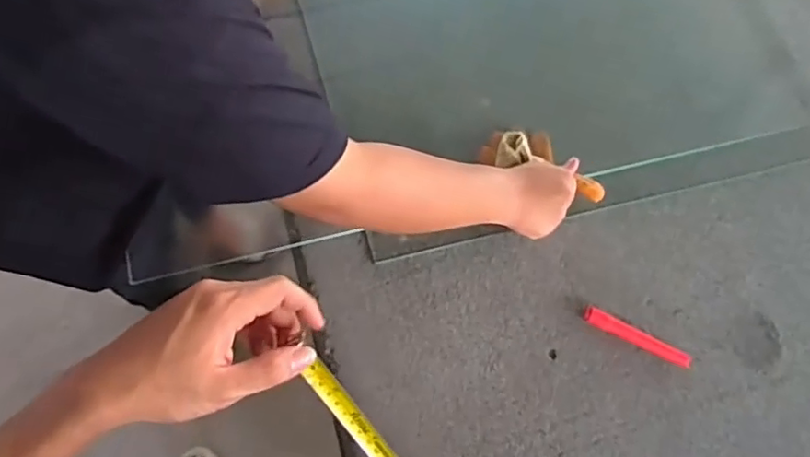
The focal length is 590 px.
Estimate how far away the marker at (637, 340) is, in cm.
73.9
